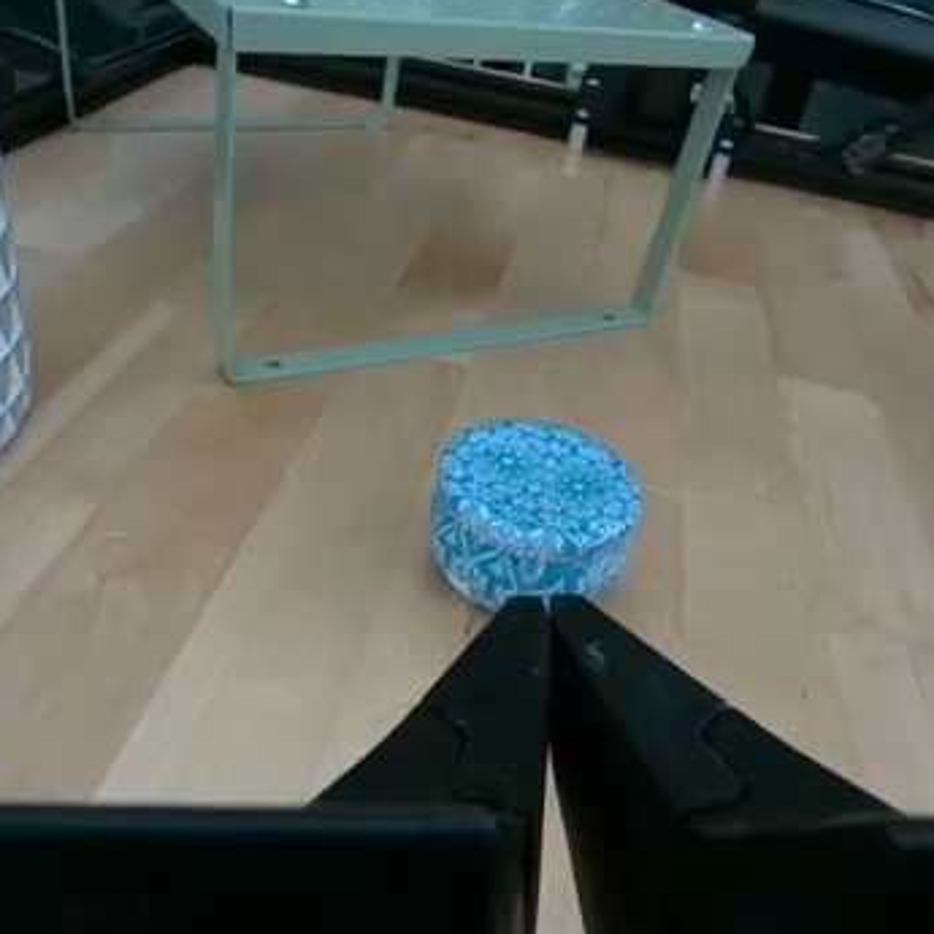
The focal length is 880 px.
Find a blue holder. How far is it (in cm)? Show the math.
Location: (540, 499)
Endpoints: (431, 515), (640, 515)
Size in the image = 640 − 431 = 209 px
Physical size ≈ 6.1 cm
Distance = focal length × physical size ÷ size in the image = 880 × 6.1 ÷ 209 = 25.7 cm
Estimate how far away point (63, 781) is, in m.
0.20
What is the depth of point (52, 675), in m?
0.23
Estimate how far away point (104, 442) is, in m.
0.30
